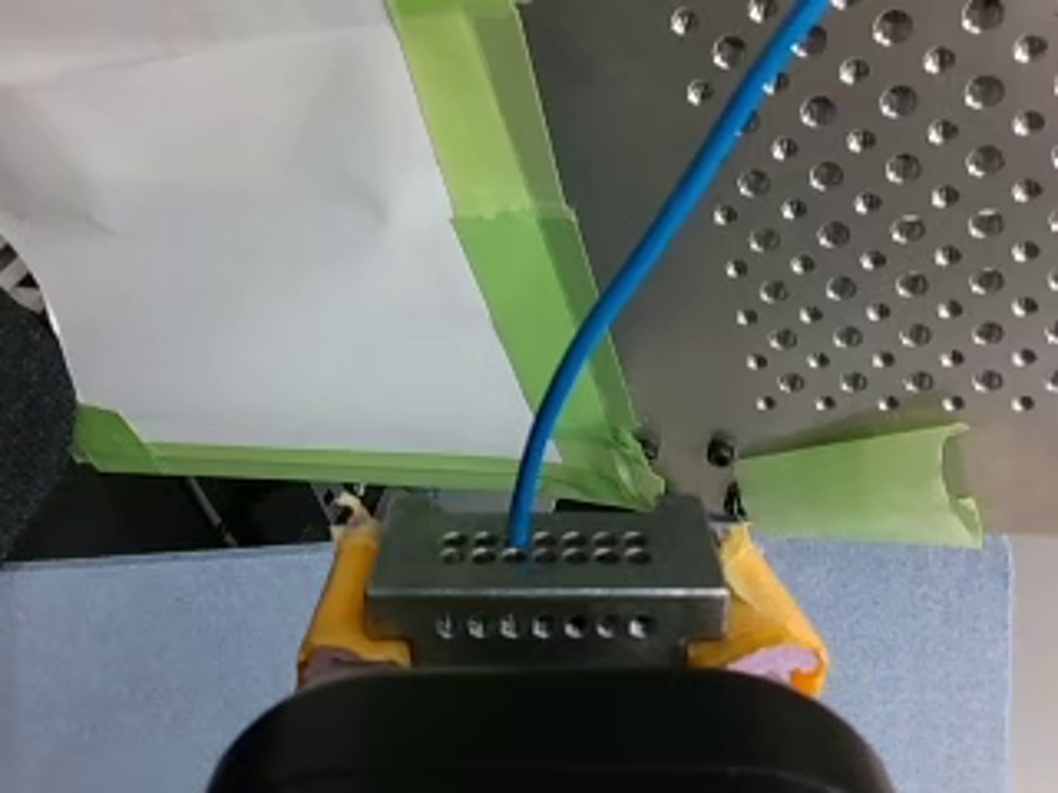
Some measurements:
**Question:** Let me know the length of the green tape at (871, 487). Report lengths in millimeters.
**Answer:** Approximately 75 mm.

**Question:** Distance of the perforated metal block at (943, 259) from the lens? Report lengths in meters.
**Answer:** Its depth is about 0.289 m.

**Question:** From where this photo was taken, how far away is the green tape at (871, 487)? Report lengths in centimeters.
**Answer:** Its depth is about 35.0 cm.

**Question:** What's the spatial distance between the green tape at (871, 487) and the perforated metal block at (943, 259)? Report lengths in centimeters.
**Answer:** roughly 9.3 cm

